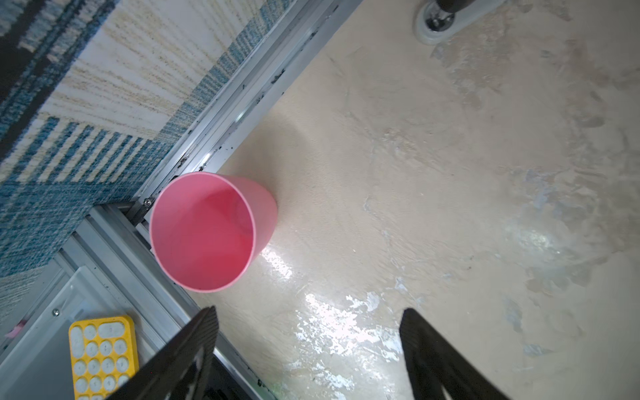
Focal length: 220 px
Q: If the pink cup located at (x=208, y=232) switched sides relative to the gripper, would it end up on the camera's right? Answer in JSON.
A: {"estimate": "yes"}
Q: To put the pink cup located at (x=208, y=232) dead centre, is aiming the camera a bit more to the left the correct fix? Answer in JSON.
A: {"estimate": "yes"}
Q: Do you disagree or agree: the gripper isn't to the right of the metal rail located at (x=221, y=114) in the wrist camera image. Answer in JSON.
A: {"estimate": "disagree"}
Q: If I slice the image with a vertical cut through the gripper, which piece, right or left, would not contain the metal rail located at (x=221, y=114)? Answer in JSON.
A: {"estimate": "right"}
